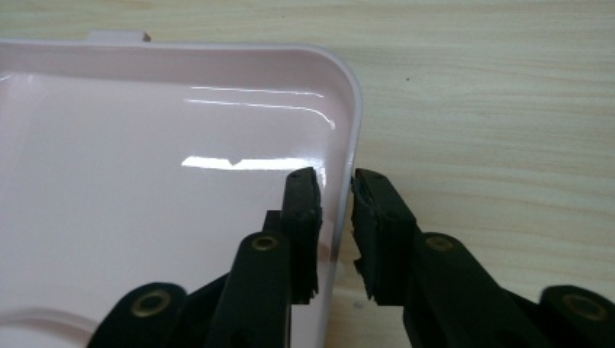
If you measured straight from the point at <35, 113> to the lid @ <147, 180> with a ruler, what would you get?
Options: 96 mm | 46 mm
96 mm
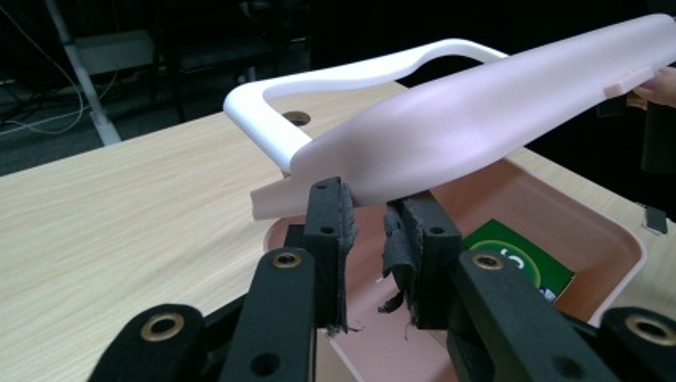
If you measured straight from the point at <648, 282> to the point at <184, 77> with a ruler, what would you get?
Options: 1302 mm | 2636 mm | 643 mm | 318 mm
1302 mm
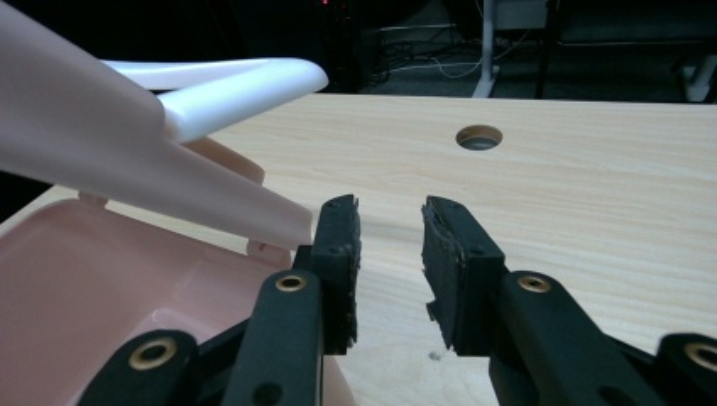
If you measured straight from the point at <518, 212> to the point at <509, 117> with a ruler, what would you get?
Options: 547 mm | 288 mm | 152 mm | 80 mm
152 mm
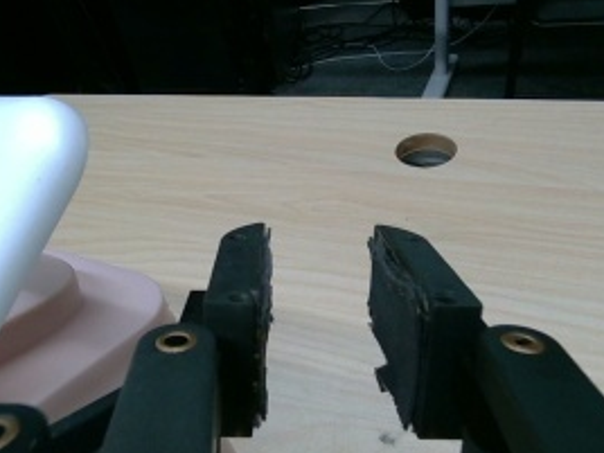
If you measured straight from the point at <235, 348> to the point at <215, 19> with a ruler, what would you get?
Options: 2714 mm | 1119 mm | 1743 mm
1743 mm
